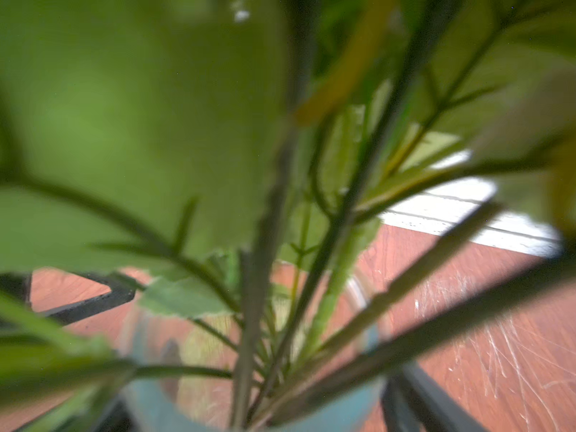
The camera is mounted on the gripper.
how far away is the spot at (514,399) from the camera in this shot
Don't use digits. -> Twenty-four centimetres
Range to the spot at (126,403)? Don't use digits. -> Six centimetres
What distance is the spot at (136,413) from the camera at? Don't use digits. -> Six centimetres
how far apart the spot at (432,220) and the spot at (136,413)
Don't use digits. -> Fifty-four centimetres
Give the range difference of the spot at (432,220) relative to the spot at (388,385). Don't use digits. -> Forty-one centimetres
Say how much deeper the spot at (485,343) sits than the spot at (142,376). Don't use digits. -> Twenty-one centimetres
